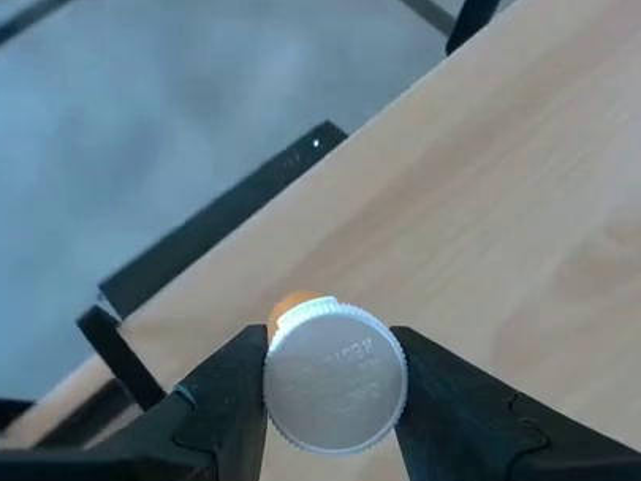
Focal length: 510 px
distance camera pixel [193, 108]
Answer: 141.3cm
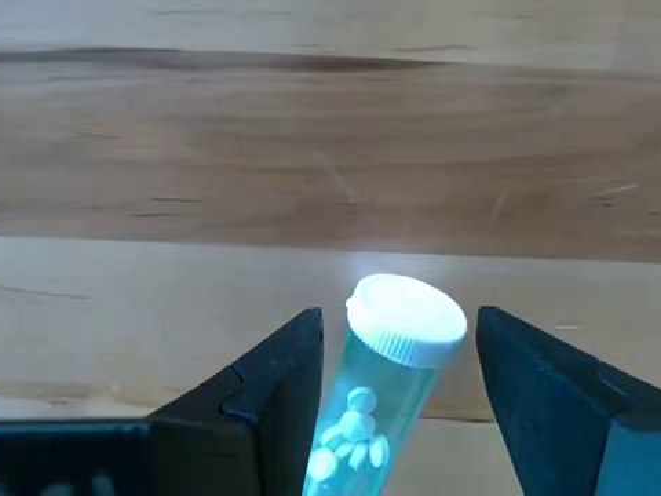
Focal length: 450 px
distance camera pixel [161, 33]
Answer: 9.5cm
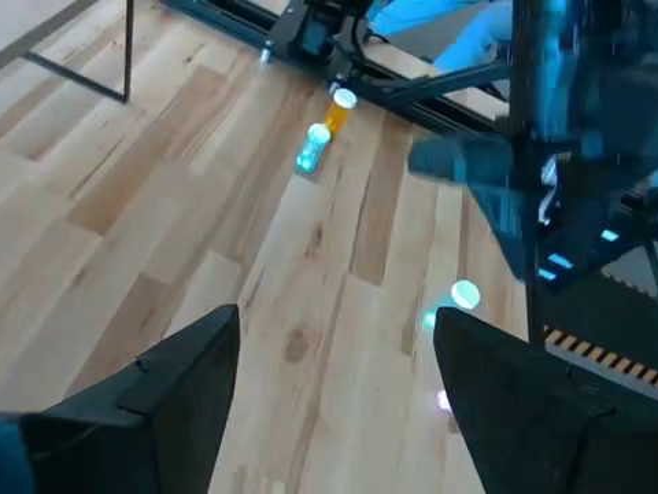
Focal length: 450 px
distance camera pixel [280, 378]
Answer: 38.0cm
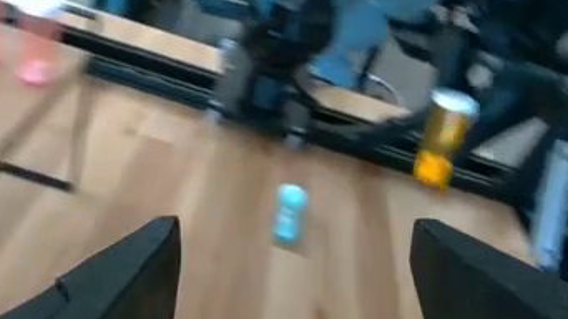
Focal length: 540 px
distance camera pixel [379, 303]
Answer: 51.4cm
